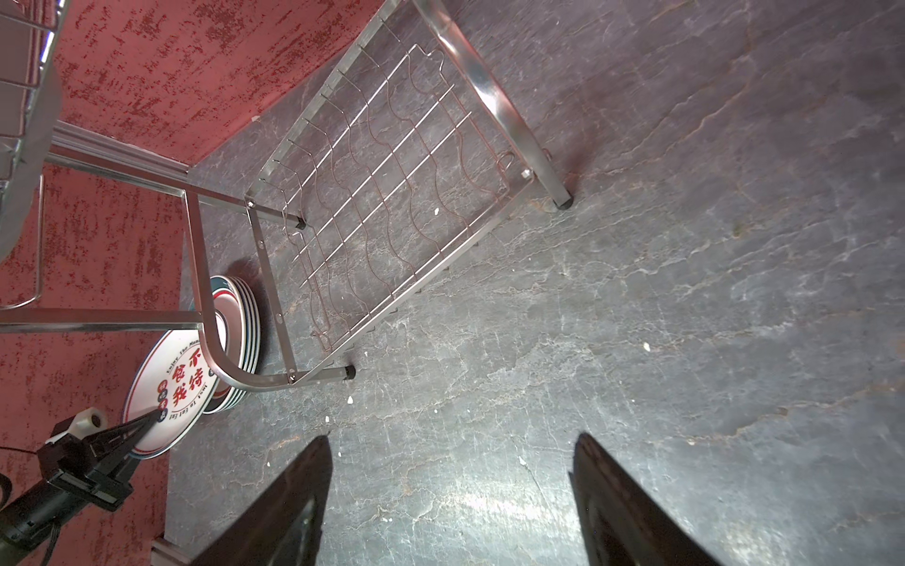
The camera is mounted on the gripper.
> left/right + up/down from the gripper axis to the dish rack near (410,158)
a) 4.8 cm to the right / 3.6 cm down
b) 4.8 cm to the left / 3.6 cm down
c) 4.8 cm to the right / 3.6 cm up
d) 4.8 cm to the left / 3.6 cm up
d) 4.8 cm to the left / 3.6 cm up
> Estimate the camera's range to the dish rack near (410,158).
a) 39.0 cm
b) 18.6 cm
a) 39.0 cm
